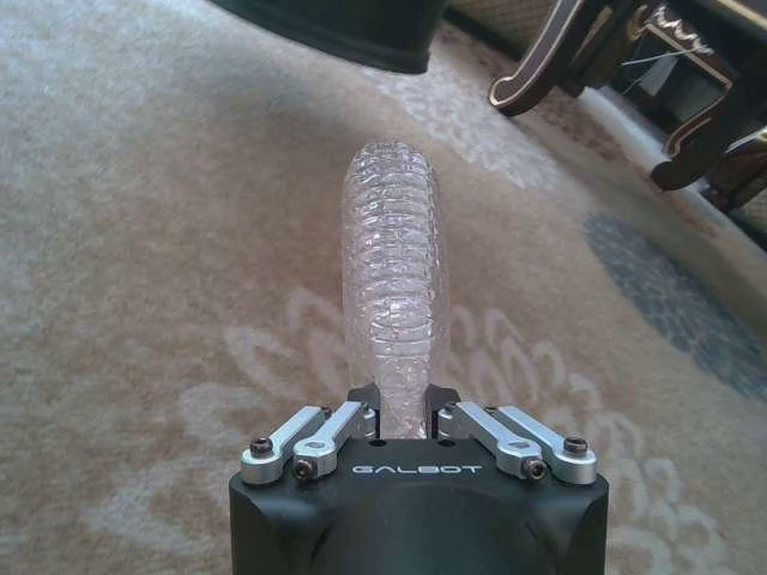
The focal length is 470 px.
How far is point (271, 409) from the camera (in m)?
0.242
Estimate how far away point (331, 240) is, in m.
0.367
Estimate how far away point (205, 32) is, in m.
0.496
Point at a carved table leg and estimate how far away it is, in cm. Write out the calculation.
Pixel: (515, 92)
Endpoints: (535, 42), (567, 67)
Apparent size = √((567 - 535)² + (67 - 42)²) = 41 px
True size ≈ 7.7 cm
Distance from the camera = focal length × true size / apparent size = 470 × 7.7 / 41 = 88.3 cm
